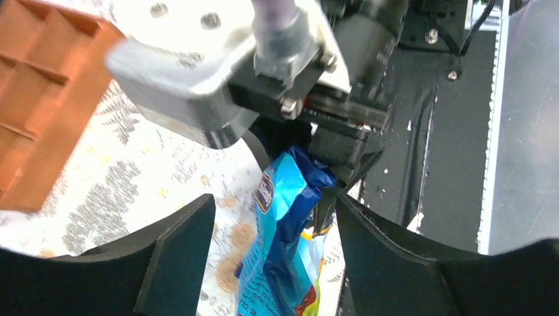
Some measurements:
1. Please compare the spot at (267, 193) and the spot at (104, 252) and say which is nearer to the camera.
the spot at (104, 252)
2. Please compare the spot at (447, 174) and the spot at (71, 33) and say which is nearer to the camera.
the spot at (447, 174)
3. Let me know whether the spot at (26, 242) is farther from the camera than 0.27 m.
yes
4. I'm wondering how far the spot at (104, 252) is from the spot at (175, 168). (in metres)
0.290 m
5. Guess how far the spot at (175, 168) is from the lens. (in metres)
0.349 m
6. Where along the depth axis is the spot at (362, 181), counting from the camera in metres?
0.312 m
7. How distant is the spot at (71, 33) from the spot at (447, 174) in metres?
0.530 m
